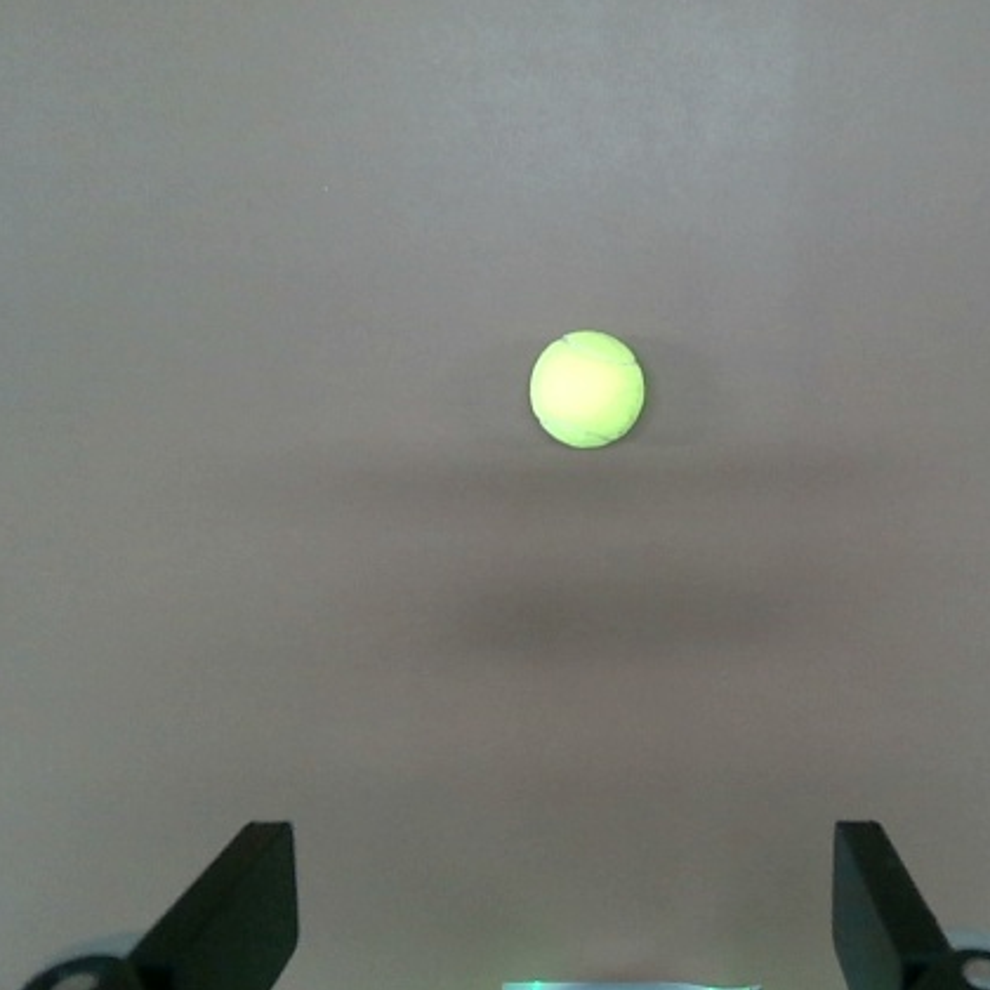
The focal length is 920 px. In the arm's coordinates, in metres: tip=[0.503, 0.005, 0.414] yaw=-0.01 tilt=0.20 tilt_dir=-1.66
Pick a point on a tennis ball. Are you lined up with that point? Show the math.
Tennis ball: pixel (588, 375)
Spot straight below the gripper: (615, 418)
Error right in the picture ≈ -0.014 m
Error up in the picture ≈ 0.024 m
Picture right, in the arm's axes = (cos(yaw), sin(yaw)) = (cos(-0.01), sin(-0.01)) = (1.000, -0.010)
Picture up, in the arm's axes = (-sin(yaw), cos(yaw)) = (0.010, 1.000)
Move = error right × picture right + error up × picture up = -0.014 × (1.000, -0.010) + 0.024 × (0.010, 1.000) = (-0.014, 0.024) m
Target = tip + move = (0.503, 0.005) + (-0.014, 0.024) = (0.489, 0.029) m
Length of the move = √((-0.014)² + 0.024²) = 0.028 m
Lined up (within 0.02 m)? 0.028 ≥ 0.02, so no
